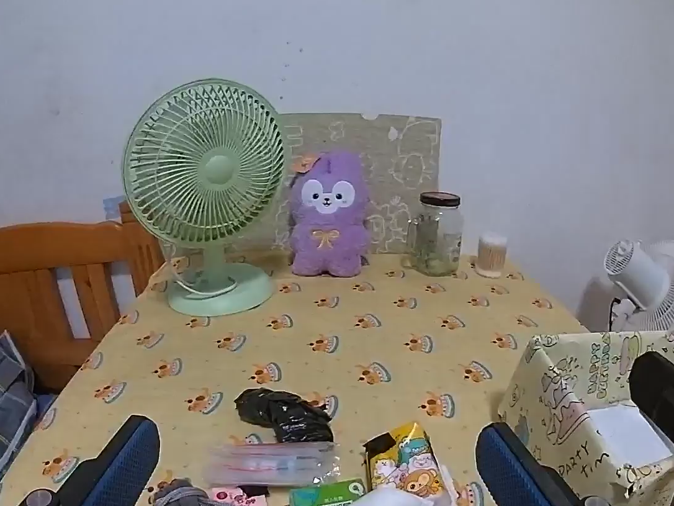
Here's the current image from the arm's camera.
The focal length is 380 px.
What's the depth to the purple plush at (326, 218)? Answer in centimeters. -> 62.1 cm
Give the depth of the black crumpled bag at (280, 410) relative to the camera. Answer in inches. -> 12.2 in
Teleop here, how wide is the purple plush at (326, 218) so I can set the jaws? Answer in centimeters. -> 12.7 cm
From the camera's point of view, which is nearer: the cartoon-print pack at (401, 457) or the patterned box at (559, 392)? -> the patterned box
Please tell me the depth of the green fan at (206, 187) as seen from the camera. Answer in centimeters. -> 41.5 cm
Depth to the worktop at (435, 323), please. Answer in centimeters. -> 50.3 cm
